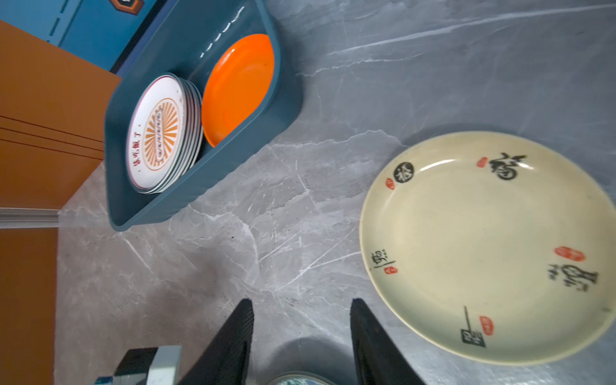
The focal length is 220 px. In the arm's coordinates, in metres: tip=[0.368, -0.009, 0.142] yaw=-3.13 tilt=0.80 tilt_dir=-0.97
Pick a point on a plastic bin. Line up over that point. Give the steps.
Plastic bin: pixel (202, 27)
Going straight down, the gripper lands at: (362, 267)
Error right in the picture ≈ -0.222 m
Error up in the picture ≈ 0.319 m
Picture right, in the arm's axes = (cos(yaw), sin(yaw)) = (cos(-3.13), sin(-3.13)) = (-1.000, -0.012)
Picture up, in the arm's axes = (-sin(yaw), cos(yaw)) = (0.012, -1.000)
Move = error right · picture right + error up · picture up = -0.222 · (-1.000, -0.012) + 0.319 · (0.012, -1.000) = (0.226, -0.316) m
New position = tip + move = (0.368, -0.009) + (0.226, -0.316) = (0.594, -0.325) m
Length of the move = √(0.226² + (-0.316)²) = 0.388 m
Lined up already (within 0.02 m)? 0.388 ≥ 0.02, so no
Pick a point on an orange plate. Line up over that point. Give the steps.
Orange plate: pixel (242, 72)
Going straight down, the gripper lands at: (362, 267)
Error right in the picture ≈ -0.154 m
Error up in the picture ≈ 0.234 m
Picture right, in the arm's axes = (cos(yaw), sin(yaw)) = (cos(-3.13), sin(-3.13)) = (-1.000, -0.012)
Picture up, in the arm's axes = (-sin(yaw), cos(yaw)) = (0.012, -1.000)
Move = error right · picture right + error up · picture up = -0.154 · (-1.000, -0.012) + 0.234 · (0.012, -1.000) = (0.157, -0.232) m
New position = tip + move = (0.368, -0.009) + (0.157, -0.232) = (0.525, -0.241) m
Length of the move = √(0.157² + (-0.232)²) = 0.280 m
Lined up already (within 0.02 m)? 0.280 ≥ 0.02, so no
